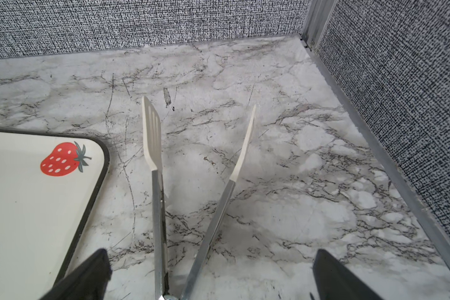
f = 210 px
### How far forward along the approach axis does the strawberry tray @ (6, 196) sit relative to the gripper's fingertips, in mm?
It's 138 mm.

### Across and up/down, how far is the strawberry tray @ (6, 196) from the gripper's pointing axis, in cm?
You'd move 26.4 cm left and 7.9 cm down.

